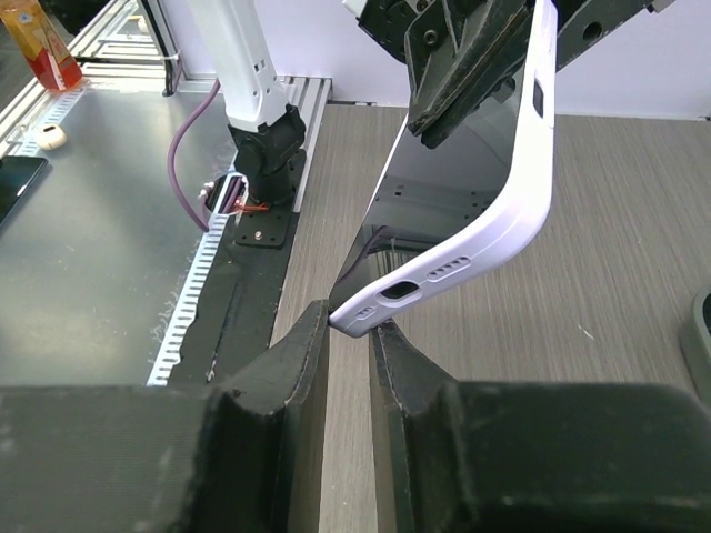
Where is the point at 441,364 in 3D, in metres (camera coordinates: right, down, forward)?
(0.096, 0.112, 0.494)

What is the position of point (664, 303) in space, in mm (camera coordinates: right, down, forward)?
(381, 47, 533)

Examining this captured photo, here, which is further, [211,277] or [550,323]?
[211,277]

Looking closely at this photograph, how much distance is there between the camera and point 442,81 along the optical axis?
0.168 meters

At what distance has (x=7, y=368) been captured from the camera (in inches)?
19.66

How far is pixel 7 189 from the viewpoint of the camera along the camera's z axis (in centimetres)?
65.9

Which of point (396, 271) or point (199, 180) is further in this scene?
point (199, 180)

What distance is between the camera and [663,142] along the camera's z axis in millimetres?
707

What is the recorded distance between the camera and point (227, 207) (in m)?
0.641

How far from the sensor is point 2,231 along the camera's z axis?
0.621 metres

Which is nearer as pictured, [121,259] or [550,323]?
[550,323]

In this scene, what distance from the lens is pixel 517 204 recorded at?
0.087m

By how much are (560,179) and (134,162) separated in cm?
67.4

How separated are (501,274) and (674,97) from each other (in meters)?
0.542

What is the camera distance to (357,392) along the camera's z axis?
1.565 ft

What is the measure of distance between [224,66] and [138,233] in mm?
284

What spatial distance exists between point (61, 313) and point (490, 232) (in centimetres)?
60.5

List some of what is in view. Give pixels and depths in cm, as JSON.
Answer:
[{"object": "case", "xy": [522, 189], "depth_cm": 8.8}]
